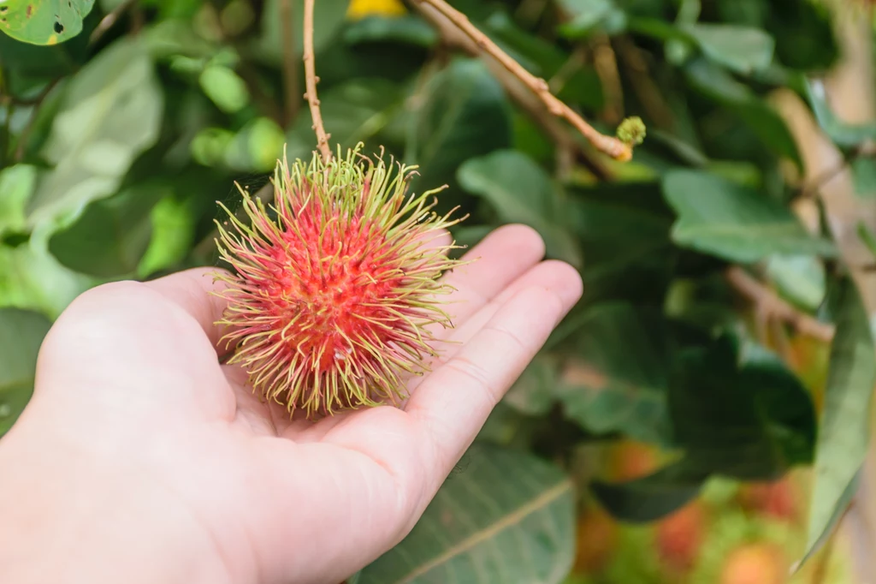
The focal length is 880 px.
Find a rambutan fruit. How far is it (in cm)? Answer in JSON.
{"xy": [335, 283], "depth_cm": 20.3}
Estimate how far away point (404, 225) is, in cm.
21.2
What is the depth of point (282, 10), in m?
0.268
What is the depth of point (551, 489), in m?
0.276
